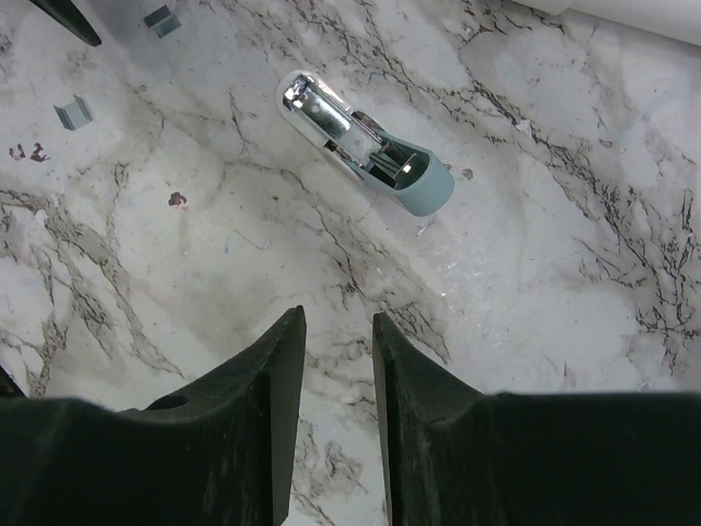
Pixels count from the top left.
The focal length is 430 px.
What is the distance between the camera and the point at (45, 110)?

22.7cm

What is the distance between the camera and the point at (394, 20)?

21.9cm

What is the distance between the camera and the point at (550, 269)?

23.0cm

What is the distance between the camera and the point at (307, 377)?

23.8cm

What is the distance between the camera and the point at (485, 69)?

22.0cm

